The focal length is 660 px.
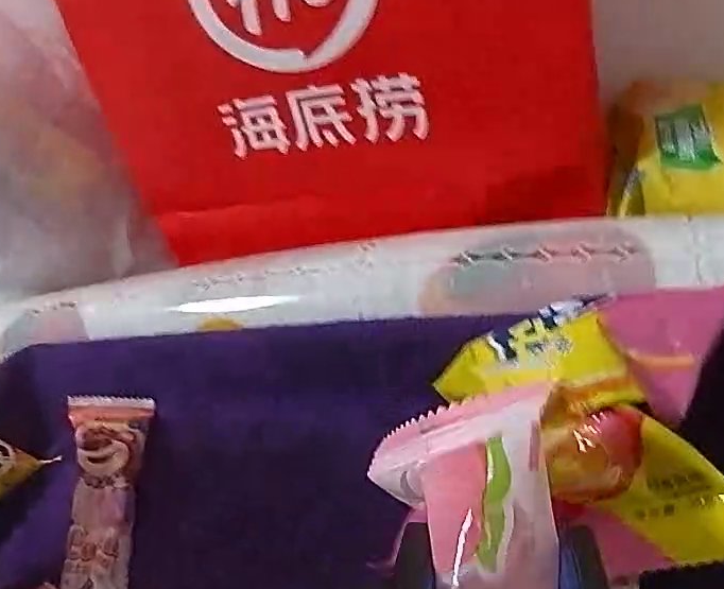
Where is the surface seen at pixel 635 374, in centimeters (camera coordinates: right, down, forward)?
(6.6, 1.9, 14.7)

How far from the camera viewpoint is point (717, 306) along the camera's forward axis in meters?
0.16

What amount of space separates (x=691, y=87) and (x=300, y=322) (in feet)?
0.73

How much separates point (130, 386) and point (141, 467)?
3.9 cm

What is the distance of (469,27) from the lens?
0.22m

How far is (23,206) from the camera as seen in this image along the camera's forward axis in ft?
1.06

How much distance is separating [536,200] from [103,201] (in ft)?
0.78

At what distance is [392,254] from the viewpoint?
247 millimetres

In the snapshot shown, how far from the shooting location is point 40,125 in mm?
325

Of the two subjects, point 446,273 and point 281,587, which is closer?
point 281,587

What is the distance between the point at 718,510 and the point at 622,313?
56 mm

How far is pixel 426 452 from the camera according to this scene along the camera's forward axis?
0.431 ft

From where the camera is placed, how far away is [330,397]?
0.24 metres

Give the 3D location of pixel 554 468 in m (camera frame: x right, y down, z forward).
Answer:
(0.046, 0.042, 0.149)

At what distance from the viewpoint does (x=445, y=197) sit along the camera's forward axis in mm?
269

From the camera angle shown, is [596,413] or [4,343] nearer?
[596,413]

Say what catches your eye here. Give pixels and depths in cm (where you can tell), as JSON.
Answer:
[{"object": "red paper bag", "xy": [315, 7], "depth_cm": 23.3}, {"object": "pink packet", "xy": [485, 505], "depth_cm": 10.5}, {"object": "rolled fruit-print sheet", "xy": [591, 283]}]

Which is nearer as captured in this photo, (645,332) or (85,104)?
(645,332)
